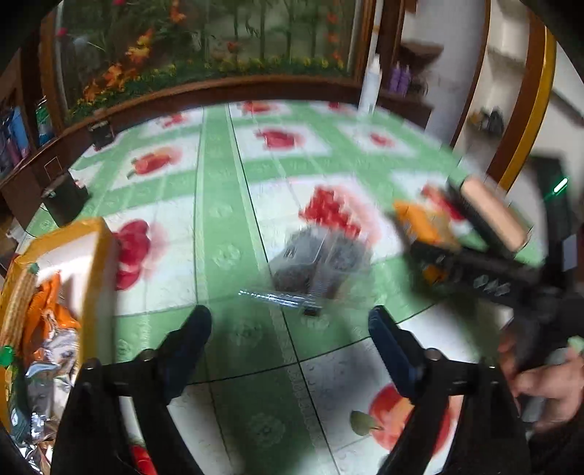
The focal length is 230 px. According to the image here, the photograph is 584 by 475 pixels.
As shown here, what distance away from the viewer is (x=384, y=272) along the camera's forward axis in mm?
185

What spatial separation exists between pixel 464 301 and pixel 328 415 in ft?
0.551

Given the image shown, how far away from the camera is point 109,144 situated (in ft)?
1.153

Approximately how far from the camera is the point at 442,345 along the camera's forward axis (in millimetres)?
141

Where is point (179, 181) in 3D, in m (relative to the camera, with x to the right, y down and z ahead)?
(-0.140, -0.081, 0.252)

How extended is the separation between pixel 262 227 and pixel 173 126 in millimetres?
371

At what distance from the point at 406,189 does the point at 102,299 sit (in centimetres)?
36.4

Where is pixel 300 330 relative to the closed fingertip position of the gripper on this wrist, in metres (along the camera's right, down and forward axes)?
(0.007, 0.025, 0.019)

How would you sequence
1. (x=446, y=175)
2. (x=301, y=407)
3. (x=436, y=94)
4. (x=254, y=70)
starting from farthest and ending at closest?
1. (x=436, y=94)
2. (x=254, y=70)
3. (x=446, y=175)
4. (x=301, y=407)

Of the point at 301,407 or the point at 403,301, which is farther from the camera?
the point at 403,301

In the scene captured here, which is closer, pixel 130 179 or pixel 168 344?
pixel 168 344

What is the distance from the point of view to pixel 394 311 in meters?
0.162

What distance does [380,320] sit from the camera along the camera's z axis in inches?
3.82

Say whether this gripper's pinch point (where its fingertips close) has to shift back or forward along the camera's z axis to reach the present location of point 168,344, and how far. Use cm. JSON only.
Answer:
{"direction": "back", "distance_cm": 5.7}

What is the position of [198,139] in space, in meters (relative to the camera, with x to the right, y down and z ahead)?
(-0.160, -0.186, 0.336)

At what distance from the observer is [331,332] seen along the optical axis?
0.491 feet

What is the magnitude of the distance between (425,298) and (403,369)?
128 millimetres

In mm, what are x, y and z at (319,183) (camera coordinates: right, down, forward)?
(36, -75, 264)

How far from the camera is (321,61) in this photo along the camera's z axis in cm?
98.3

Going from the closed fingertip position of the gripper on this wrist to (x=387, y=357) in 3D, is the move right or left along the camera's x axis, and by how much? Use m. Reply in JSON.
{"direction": "right", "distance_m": 0.044}

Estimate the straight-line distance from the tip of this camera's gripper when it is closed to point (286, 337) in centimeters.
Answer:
3.2

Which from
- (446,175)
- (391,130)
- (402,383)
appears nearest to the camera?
(402,383)

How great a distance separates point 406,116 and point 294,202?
1.483 m

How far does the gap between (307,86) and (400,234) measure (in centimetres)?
119.6

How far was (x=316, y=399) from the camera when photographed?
4.66 inches

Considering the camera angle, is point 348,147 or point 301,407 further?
point 348,147

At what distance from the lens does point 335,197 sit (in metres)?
0.247
